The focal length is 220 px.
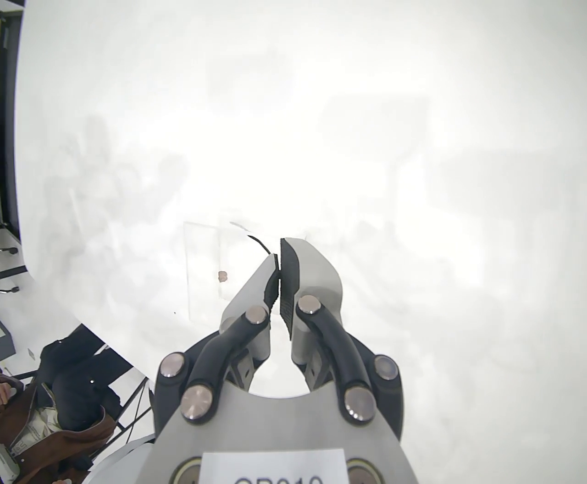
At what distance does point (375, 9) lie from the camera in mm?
135

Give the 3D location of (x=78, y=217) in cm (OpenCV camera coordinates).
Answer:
(-28.4, -3.2, 29.3)

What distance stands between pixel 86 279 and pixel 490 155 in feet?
1.585

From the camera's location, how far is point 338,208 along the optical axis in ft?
0.575

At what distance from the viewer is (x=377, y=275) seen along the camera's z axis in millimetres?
178

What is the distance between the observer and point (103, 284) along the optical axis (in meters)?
0.311

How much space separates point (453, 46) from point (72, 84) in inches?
15.02

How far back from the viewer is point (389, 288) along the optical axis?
0.581 ft

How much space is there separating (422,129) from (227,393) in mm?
180

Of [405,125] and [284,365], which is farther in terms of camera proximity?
[284,365]

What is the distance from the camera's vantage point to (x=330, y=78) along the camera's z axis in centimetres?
15.5

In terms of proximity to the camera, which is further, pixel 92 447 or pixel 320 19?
pixel 92 447

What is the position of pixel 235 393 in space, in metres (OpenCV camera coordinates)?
(-0.014, 0.043, 0.063)

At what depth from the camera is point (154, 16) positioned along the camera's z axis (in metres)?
0.186

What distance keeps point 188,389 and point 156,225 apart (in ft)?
0.746

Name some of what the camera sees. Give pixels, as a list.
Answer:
- small clear plastic sheet (204, 270)

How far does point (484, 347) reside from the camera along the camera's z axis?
0.163 meters

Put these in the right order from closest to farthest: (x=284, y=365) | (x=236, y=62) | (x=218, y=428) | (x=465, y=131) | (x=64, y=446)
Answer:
(x=218, y=428) < (x=465, y=131) < (x=236, y=62) < (x=284, y=365) < (x=64, y=446)
